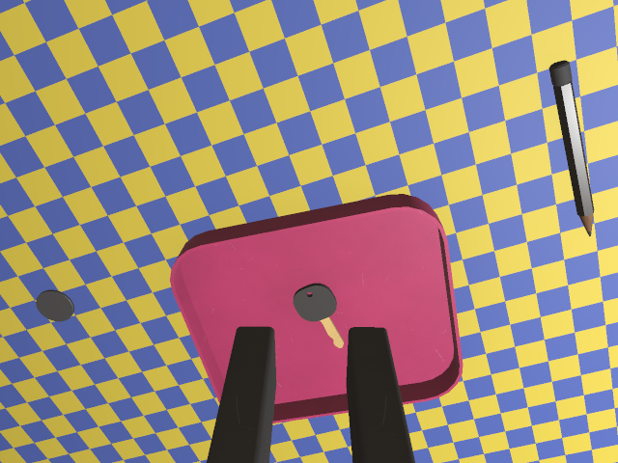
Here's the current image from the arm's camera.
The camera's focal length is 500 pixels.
can u tell if the tray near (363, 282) is left or right of gripper
Answer in a sentence.
Horizontally, the tray is offset from the gripper to the right.

The pencil: lateral and vertical shift needed to align the TCP? Answer in a sentence.
The gripper is lined up with the pencil once it moves 14.4 cm right and 1.2 cm up.

What is the lateral distance, with direction, from the gripper tips to the coin? Answer in a sentence.
To be in line with the coin, the fingertips should slide 17.7 cm left.

